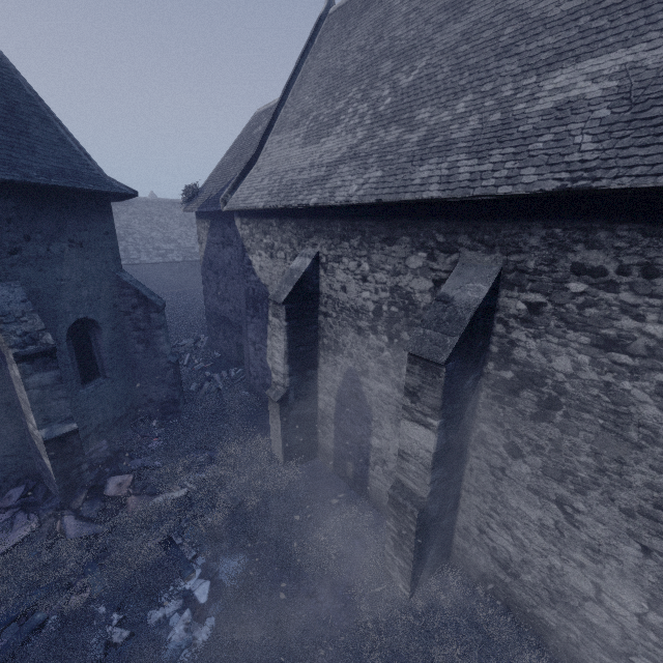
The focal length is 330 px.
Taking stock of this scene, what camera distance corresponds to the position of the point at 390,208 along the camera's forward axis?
6008 mm

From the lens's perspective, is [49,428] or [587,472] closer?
[587,472]

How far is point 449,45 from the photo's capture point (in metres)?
6.24

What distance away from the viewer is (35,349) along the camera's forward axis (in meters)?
6.63

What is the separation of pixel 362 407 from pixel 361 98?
7.22m

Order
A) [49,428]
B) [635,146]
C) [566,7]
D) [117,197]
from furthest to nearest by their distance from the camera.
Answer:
1. [117,197]
2. [49,428]
3. [566,7]
4. [635,146]

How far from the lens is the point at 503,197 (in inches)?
159

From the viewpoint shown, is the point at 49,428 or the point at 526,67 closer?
the point at 526,67

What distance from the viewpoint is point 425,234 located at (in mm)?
5535

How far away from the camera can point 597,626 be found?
178 inches

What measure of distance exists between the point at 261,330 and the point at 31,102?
318 inches

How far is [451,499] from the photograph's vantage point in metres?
5.76

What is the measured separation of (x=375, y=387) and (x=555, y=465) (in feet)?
11.2

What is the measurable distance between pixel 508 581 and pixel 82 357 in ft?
35.2

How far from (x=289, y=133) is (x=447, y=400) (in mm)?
9197

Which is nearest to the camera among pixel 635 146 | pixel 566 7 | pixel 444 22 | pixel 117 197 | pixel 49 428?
pixel 635 146

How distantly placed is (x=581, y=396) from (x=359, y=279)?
166 inches

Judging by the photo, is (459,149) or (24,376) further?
(24,376)

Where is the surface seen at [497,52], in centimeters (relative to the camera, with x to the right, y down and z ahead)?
(268, -450, 534)

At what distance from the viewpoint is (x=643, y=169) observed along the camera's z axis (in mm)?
3100

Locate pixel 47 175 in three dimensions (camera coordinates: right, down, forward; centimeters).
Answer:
(-621, -340, 724)

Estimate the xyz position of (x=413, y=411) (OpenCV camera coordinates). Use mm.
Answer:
(1239, 1208, 4988)

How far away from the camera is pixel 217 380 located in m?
13.5
